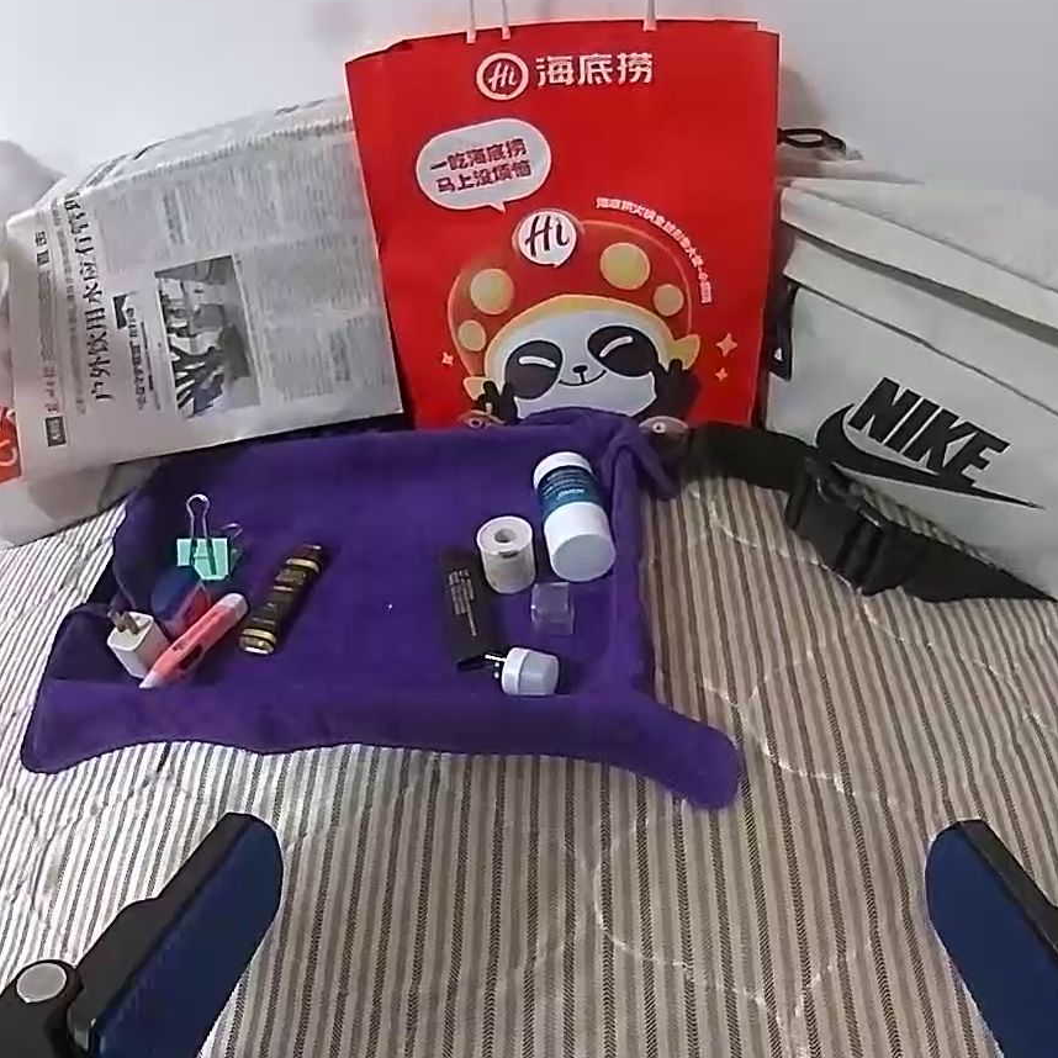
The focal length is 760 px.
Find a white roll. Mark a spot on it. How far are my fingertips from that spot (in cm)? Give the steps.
Where the fingertips would meet: at (610, 814), depth: about 12.9 cm
White roll: at (503, 541), depth: about 40.9 cm
Ahead = object depth - fingertip depth = 40.9 - 12.9 = 28.0 cm
Right of the fingertips: about -5.6 cm
Down from the fingertips: about -7.0 cm
Straight-line distance = sqrt(ahead^2 + right^2 + down^2) = sqrt(28.0^2 + (-5.6)^2 + (-7.0)^2) = 29.4 cm
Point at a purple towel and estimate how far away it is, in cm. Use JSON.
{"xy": [278, 698], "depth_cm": 33.2}
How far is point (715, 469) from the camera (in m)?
0.485
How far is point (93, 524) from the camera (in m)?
0.493
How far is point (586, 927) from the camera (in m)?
0.294
